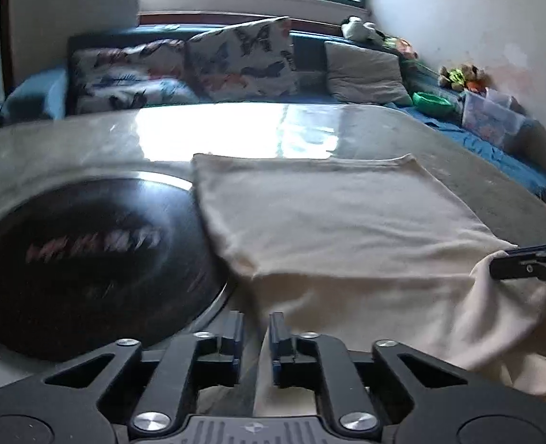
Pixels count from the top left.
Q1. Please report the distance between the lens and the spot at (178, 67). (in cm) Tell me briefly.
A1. The depth of the spot at (178, 67) is 178.2 centimetres.

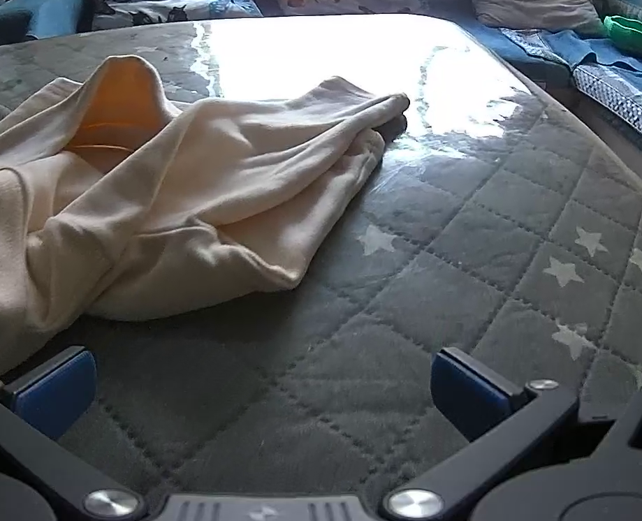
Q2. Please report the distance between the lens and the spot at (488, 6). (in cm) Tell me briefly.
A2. The depth of the spot at (488, 6) is 187.9 centimetres.

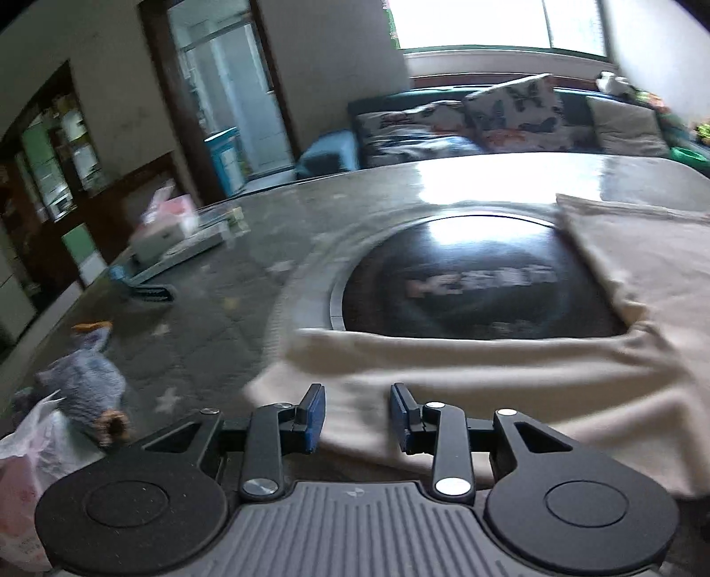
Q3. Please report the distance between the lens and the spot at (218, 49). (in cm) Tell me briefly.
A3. The depth of the spot at (218, 49) is 291.4 centimetres.

